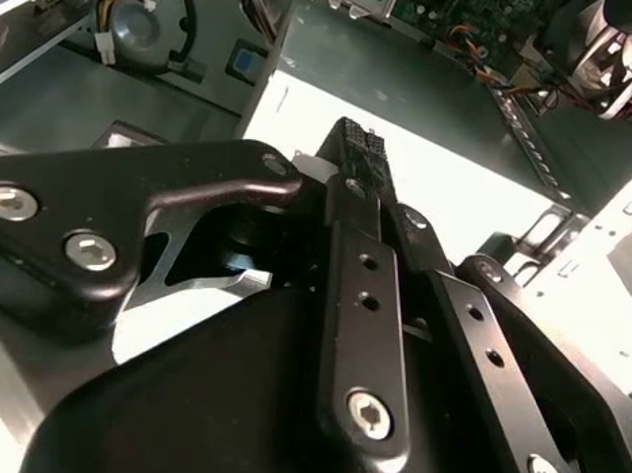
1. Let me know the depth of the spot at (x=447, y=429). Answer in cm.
8.0 cm
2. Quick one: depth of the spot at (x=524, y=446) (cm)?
7.1 cm
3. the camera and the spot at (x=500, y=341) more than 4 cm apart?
yep
